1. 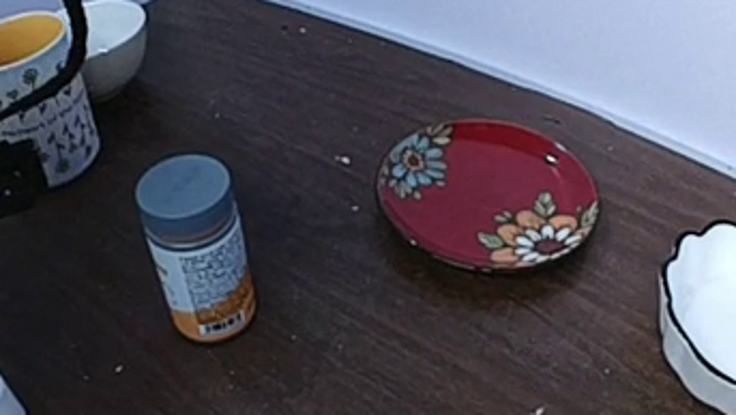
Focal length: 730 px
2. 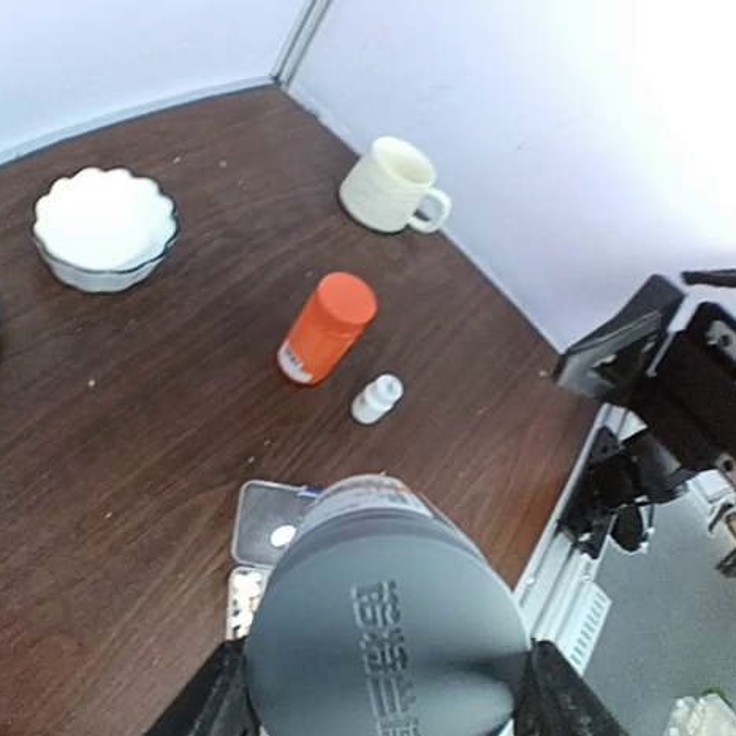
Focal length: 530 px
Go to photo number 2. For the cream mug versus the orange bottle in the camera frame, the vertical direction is up.
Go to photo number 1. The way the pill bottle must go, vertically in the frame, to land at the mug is up.
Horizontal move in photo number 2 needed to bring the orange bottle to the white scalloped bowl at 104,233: left.
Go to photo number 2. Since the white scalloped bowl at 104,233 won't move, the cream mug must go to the left in the image to meet it.
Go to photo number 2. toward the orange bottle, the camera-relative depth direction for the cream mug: closer
